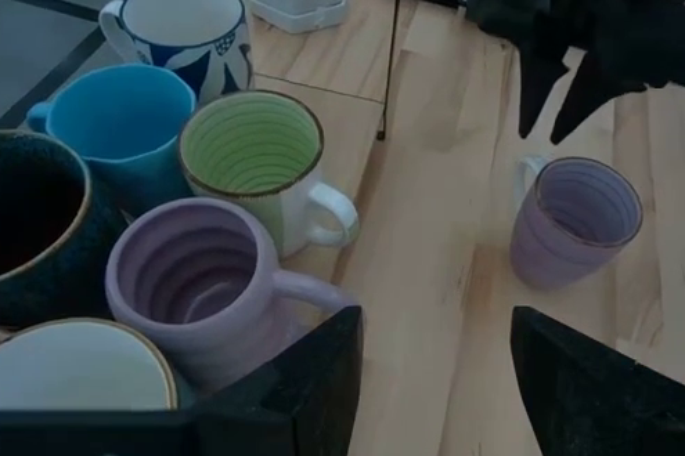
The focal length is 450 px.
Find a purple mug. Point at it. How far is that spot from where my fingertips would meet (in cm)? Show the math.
Where the fingertips would meet: pixel (444, 331), depth ≈ 11.0 cm
Purple mug: pixel (580, 209), depth ≈ 39.7 cm
Ahead = object depth - fingertip depth = 39.7 - 11.0 = 28.7 cm
Right of the fingertips ≈ 14.8 cm
Down from the fingertips ≈ -5.8 cm
Total distance = sqrt(ahead^2 + right^2 + down^2) = sqrt(28.7^2 + 14.8^2 + (-5.8)^2) = 32.8 cm
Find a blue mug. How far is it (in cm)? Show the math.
Pixel: (180, 35)
Edges: (116, 51), (249, 51)
Size in pixels = 249 - 116 = 133 px
Real size ≈ 9.6 cm
Depth = focal length * real size / size in pixels = 450 * 9.6 / 133 = 32.5 cm
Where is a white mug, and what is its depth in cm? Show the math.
Pixel: (251, 138)
Edges: (230, 95), (294, 251)
Size in pixels = sqrt((294 - 230)^2 + (251 - 95)^2) = 169 px
Real size ≈ 11.4 cm
Depth = focal length * real size / size in pixels = 450 * 11.4 / 169 = 30.4 cm
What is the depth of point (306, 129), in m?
0.29
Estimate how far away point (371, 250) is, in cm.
41.9
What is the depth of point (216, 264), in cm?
28.1
